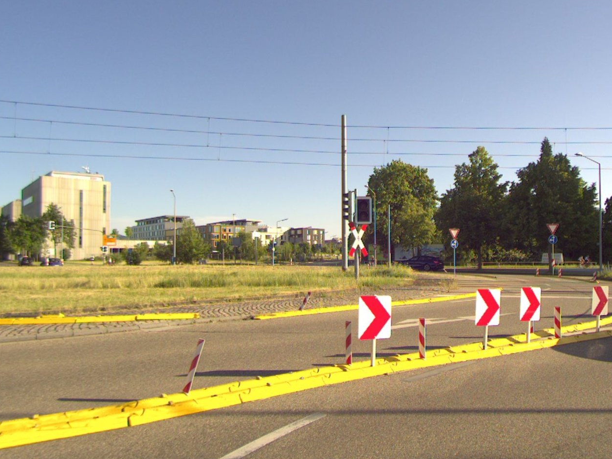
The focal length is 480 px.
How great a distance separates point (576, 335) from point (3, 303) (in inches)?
446

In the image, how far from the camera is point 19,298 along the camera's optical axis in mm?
12186

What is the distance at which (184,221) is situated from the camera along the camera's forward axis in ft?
257

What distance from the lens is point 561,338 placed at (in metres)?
7.50

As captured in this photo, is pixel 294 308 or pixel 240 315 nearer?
pixel 240 315

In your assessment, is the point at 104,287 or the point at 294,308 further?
the point at 104,287

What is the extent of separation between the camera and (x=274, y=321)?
9374 millimetres

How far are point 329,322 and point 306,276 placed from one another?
8.21 metres

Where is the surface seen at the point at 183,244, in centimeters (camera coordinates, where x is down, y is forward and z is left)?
(232, 7924, 1937)

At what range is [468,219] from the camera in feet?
160

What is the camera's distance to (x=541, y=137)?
46.5 m

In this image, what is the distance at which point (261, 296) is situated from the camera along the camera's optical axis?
499 inches

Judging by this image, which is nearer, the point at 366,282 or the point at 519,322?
the point at 519,322

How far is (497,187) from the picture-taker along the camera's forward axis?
178 feet

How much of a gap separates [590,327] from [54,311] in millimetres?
10409

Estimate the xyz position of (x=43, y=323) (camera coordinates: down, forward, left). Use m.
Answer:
(1.58, 8.81, 4.52)

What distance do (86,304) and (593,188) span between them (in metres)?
45.4

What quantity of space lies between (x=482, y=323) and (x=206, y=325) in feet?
16.4

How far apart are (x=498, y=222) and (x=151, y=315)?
43246 millimetres

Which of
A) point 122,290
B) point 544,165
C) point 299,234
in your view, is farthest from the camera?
point 299,234

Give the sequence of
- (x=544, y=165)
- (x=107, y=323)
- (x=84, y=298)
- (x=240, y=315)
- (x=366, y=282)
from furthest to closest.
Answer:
(x=544, y=165) → (x=366, y=282) → (x=84, y=298) → (x=240, y=315) → (x=107, y=323)

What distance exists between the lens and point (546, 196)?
42412mm

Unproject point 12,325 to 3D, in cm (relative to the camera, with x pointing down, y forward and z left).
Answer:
(159, 875, 498)
